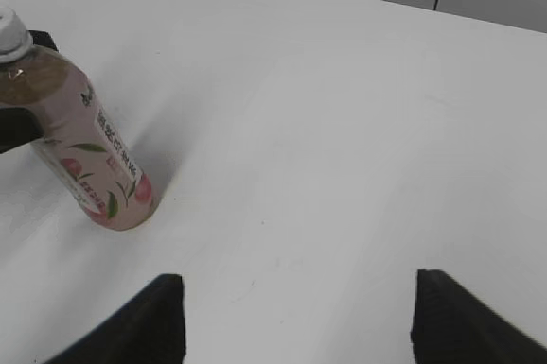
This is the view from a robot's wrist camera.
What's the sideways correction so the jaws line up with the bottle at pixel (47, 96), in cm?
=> left: 16
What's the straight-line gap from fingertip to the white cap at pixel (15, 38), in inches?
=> 11
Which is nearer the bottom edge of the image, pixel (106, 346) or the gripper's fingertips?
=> pixel (106, 346)
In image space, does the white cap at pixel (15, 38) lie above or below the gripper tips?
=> above
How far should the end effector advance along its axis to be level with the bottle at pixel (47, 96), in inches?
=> 9
